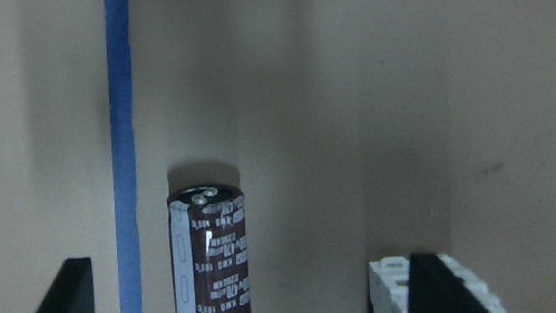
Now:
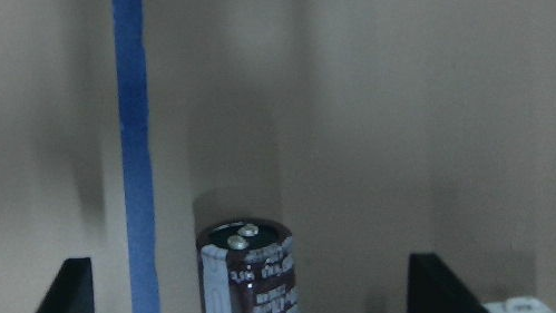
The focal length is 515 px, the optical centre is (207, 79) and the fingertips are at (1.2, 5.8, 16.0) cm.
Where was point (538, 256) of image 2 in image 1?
[452, 220]
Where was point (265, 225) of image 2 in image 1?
[224, 188]
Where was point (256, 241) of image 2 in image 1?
[214, 198]
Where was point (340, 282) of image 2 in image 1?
[285, 236]
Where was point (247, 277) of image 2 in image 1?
[204, 225]
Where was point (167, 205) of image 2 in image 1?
[146, 172]
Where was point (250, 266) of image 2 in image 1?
[206, 216]
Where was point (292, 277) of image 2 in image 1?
[242, 228]
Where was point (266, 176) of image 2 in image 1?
[227, 149]
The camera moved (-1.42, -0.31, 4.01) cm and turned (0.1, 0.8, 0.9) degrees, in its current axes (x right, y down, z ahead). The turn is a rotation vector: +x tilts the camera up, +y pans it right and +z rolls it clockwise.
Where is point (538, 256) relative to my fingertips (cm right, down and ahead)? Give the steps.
In image 1: (452, 220)
Lens distortion: small
Without the rotation = (452, 220) rotated by (-0.1, -0.8, -0.9) degrees = (446, 216)
Parallax in x = 446 − 538 = -92 px
Pixels from centre = 446 − 207 = 239 px
Depth = (focal length × move right − pixels from centre × move ahead) ÷ parallax = (515 × (-1.42) − 239 × 4.01) ÷ (-92) = (-731.3 − 958.39) ÷ (-92) = -1689.69 ÷ (-92) = 18.4 cm
Right of the camera = (x − centre x) × depth ÷ focal length = (538 − 207) × 18.4 ÷ 515 = 11.8 cm
Down from the camera = (y − centre y) × depth ÷ focal length = (256 − 79) × 18.4 ÷ 515 = 6.3 cm
From the fingertips = (right, down, depth) − fingertips = (11.8, 6.3, 18.4) − (1.2, 5.8, 16.0) = (10.6, 0.5, 2.4) cm
If I closed now, would that point be between the fingertips? no
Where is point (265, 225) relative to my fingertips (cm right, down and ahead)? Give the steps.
In image 1: (224, 188)
Lens distortion: small
Without the rotation = (224, 188) rotated by (-0.1, -0.8, -0.9) degrees = (219, 189)
Parallax in x = 219 − 265 = -46 px
Pixels from centre = 219 − 207 = 12 px
Depth = (focal length × move right − pixels from centre × move ahead) ÷ parallax = (515 × (-1.42) − 12 × 4.01) ÷ (-46) = (-731.3 − 48.12) ÷ (-46) = -779.42 ÷ (-46) = 16.9 cm
Right of the camera = (x − centre x) × depth ÷ focal length = (265 − 207) × 16.9 ÷ 515 = 1.9 cm
Down from the camera = (y − centre y) × depth ÷ focal length = (225 − 79) × 16.9 ÷ 515 = 4.8 cm
From the fingertips = (right, down, depth) − fingertips = (1.9, 4.8, 16.9) − (1.2, 5.8, 16.0) = (0.7, -1.0, 0.9) cm
If I closed now, would that point be between the fingertips? maybe
